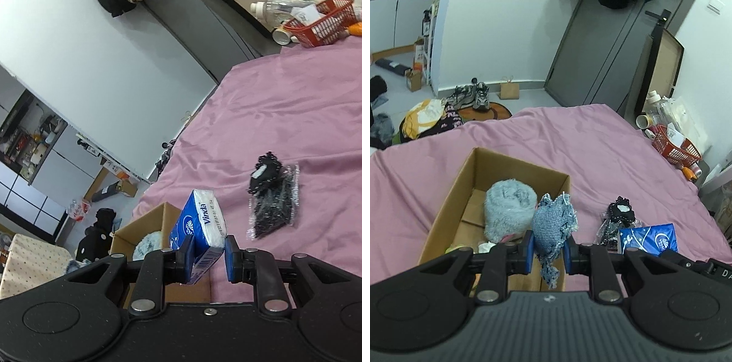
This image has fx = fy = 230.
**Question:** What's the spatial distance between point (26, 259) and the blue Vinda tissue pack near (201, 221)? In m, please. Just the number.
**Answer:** 0.78

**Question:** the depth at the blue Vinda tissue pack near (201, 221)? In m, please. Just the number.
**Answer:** 0.13

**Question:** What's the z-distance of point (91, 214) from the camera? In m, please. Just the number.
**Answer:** 2.20

